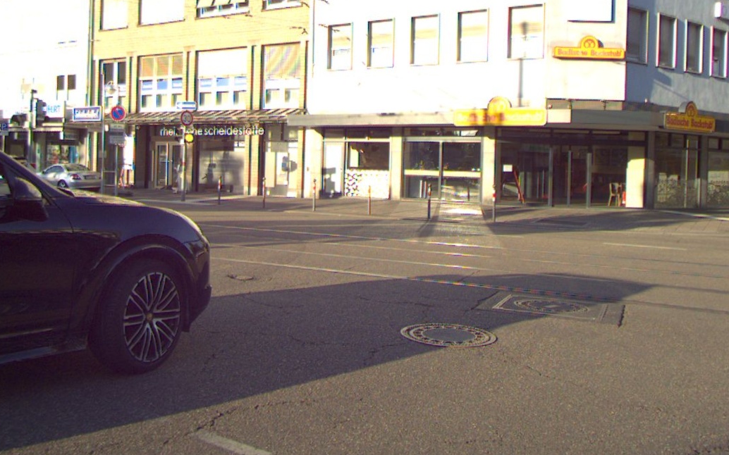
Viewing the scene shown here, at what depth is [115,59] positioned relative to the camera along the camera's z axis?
3487cm

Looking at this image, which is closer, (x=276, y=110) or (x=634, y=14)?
(x=634, y=14)

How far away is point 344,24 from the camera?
27.1 m

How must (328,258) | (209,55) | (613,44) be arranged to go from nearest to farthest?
(328,258) < (613,44) < (209,55)

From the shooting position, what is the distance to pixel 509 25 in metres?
24.2

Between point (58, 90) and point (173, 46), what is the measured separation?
868 centimetres

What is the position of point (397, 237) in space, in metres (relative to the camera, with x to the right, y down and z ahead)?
(0.59, 0.17, 13.23)

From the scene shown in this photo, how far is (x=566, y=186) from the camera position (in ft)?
92.8

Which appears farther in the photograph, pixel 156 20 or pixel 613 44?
pixel 156 20

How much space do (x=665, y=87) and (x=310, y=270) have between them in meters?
21.0

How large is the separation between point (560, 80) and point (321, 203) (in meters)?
8.89

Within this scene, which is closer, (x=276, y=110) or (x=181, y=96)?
(x=276, y=110)

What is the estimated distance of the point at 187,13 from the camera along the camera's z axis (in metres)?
30.6

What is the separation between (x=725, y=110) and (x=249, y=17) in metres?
19.5

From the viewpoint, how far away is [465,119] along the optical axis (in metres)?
23.2

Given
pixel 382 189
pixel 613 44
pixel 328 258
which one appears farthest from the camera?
pixel 382 189

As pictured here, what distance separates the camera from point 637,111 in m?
22.1

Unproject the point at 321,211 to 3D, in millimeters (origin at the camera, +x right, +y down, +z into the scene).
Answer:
(-1275, -443, 20286)

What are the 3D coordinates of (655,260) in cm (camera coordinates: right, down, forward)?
(443, 47, 1134)

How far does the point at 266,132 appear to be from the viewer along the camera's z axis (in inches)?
1211

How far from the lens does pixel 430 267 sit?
31.2ft

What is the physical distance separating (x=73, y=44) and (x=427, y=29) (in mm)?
19701

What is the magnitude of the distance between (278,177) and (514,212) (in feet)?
37.3
